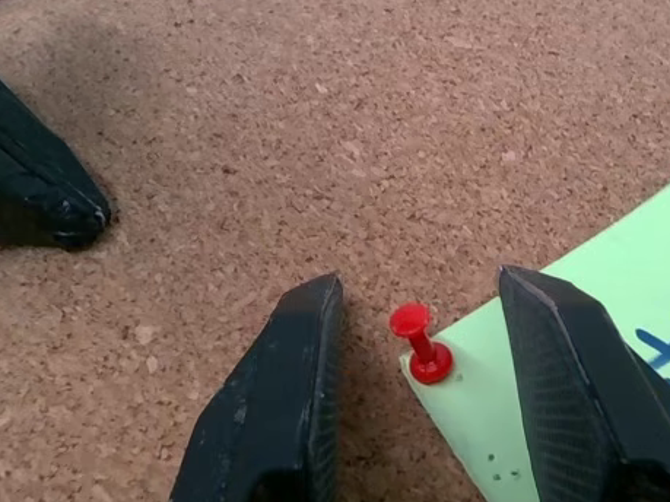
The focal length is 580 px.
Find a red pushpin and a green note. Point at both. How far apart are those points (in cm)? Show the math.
Red pushpin: pixel (418, 345), depth ≈ 9.6 cm
Green note: pixel (666, 334), depth ≈ 9.9 cm
Difference in the image plane ≈ 4.4 cm
Depth difference = 9.9 - 9.6 = 0.3 cm
Straight-line distance = √(difference in the image plane² + depth difference²) = √(4.4² + 0.3²) = 4.4 cm
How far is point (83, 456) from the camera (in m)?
0.095
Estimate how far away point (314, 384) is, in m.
0.069
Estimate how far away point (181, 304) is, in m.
0.112
